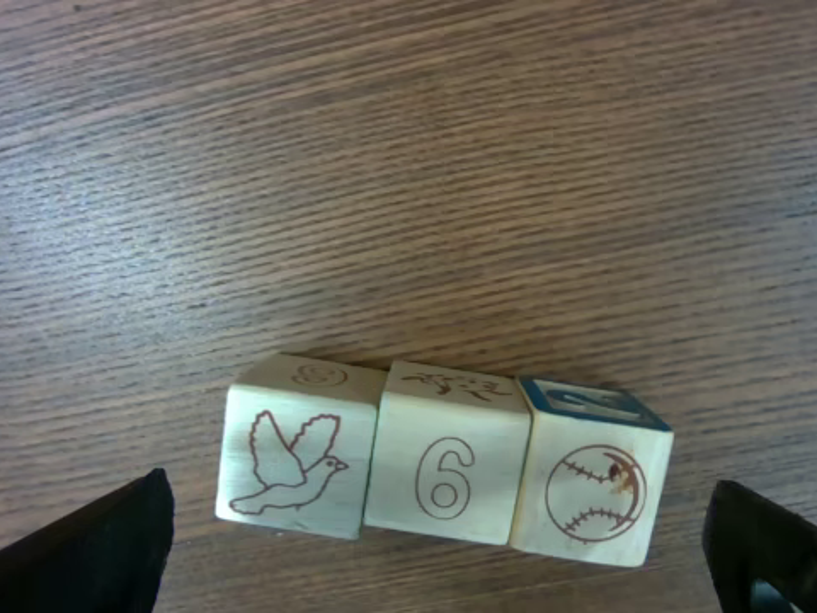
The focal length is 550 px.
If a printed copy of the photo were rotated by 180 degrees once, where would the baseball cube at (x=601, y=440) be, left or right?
left
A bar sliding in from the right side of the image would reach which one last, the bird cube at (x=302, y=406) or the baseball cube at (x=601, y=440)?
the bird cube
